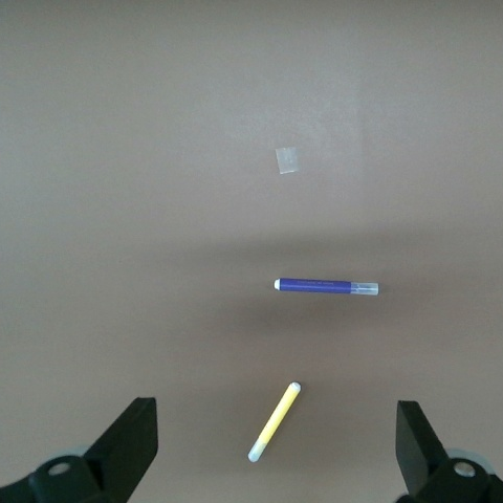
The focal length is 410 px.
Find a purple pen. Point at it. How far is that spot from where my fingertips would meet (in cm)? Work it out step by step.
Where the fingertips would meet: at (278, 409), depth: about 16.4 cm
Purple pen: at (285, 283), depth: about 52.4 cm
Ahead = object depth - fingertip depth = 52.4 - 16.4 = 36.0 cm
Right of the fingertips: about -1.3 cm
Down from the fingertips: about -2.7 cm
Total distance = sqrt(ahead^2 + right^2 + down^2) = sqrt(36.0^2 + (-1.3)^2 + (-2.7)^2) = 36.1 cm
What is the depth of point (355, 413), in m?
0.563
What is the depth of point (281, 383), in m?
0.555
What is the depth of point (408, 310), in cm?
53.1
